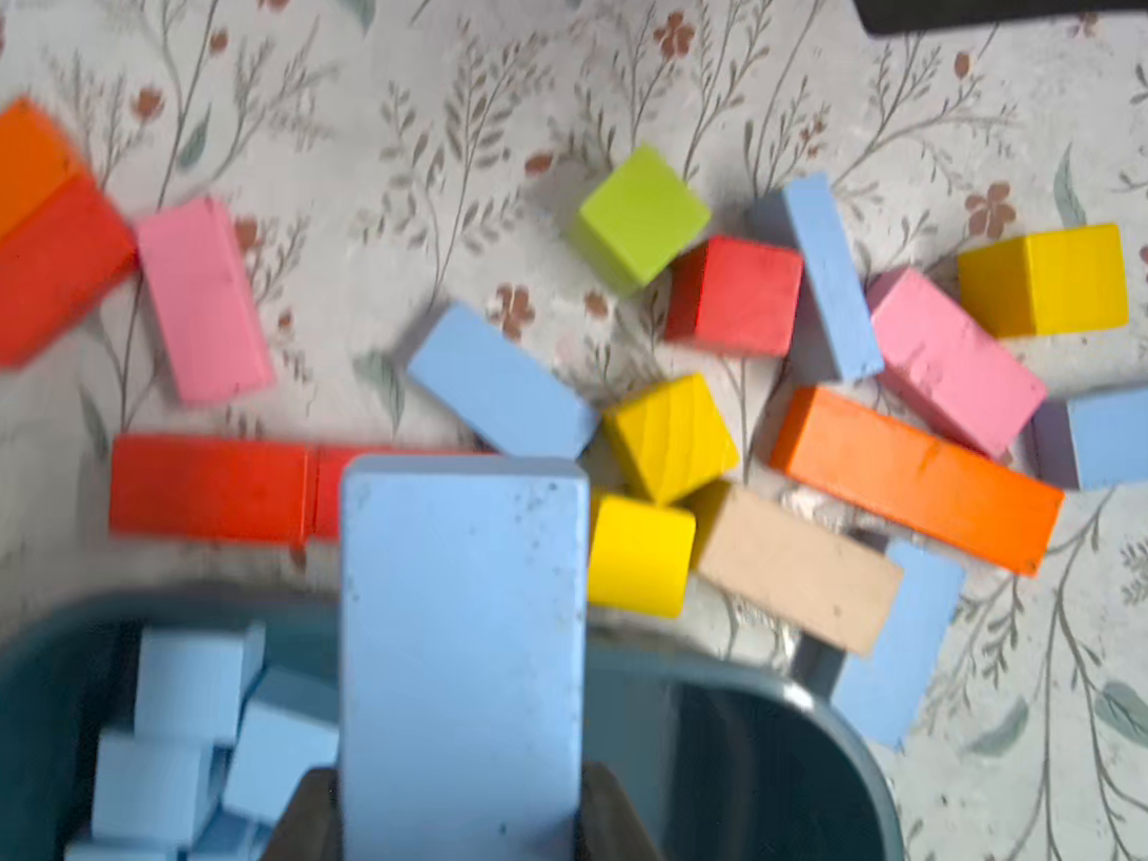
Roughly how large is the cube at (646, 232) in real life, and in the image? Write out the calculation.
Actual size ~ 3.0 cm
Opposite edges: (600, 185), (672, 259)
Apparent size = sqrt((672 - 600)**2 + (259 - 185)**2) = 103 px
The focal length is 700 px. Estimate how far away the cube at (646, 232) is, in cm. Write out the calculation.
Depth = focal length * actual size / apparent size = 700 * 3.0 / 103 = 20.4 cm
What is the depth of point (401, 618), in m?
0.076
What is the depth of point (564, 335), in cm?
23.3
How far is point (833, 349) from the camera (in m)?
0.215
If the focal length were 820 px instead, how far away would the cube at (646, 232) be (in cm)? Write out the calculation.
Depth = focal length * actual size / apparent size = 820 * 3.0 / 103 = 23.9 cm
